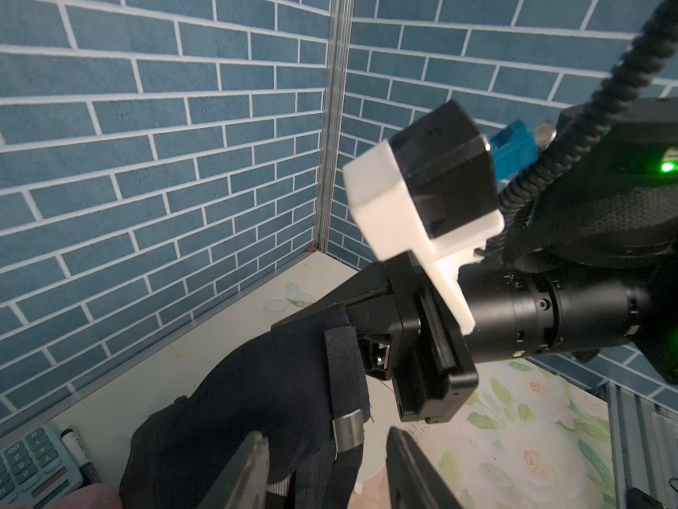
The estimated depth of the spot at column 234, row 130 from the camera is 52.5 cm.
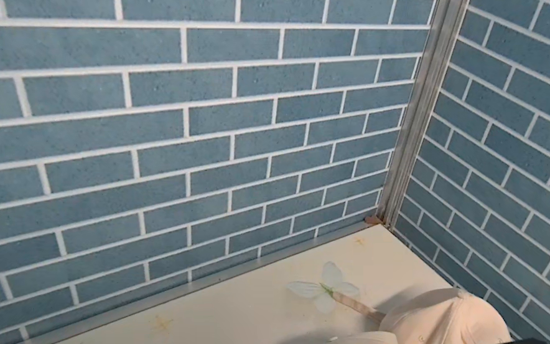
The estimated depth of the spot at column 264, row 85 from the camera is 58.5 cm.
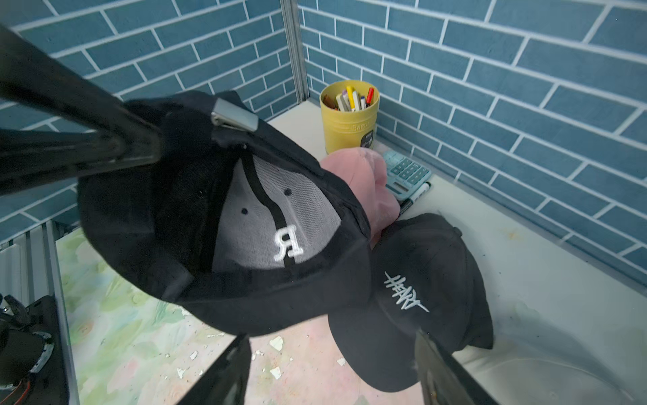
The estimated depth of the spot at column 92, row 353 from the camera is 36.2 cm.
